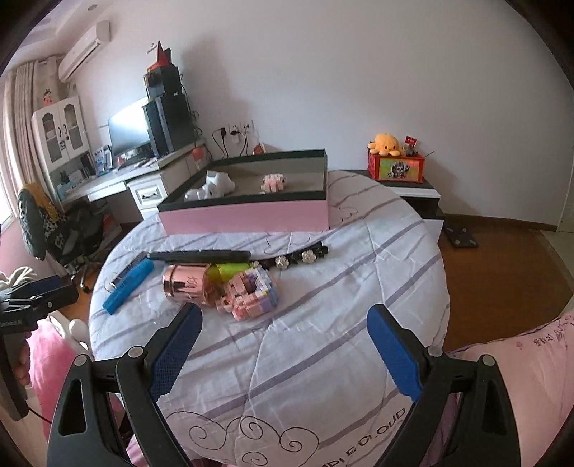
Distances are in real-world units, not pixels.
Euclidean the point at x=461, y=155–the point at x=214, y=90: 174.4 cm
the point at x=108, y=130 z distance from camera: 137.1 cm
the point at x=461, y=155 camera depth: 106.9 cm
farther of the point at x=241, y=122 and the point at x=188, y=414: the point at x=241, y=122
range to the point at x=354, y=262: 24.0 cm
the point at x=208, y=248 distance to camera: 30.5 cm
